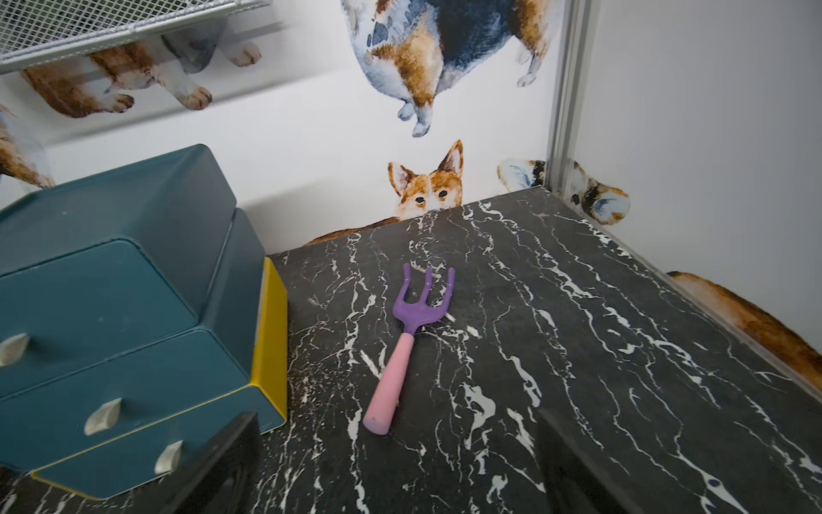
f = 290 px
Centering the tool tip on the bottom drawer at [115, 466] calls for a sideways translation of 26 cm to the left.
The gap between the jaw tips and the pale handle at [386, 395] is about 20 cm.
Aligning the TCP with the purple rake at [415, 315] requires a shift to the right.
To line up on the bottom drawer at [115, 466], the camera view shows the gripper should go down.
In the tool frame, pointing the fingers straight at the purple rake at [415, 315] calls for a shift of 2 cm to the right and 13 cm down.
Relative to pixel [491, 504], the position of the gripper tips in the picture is higher.
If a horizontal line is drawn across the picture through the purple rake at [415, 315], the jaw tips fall below it.
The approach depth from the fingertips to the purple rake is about 23 cm.
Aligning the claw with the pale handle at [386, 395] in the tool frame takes 1 cm to the left and 15 cm down.
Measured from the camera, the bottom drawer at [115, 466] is 26 cm away.
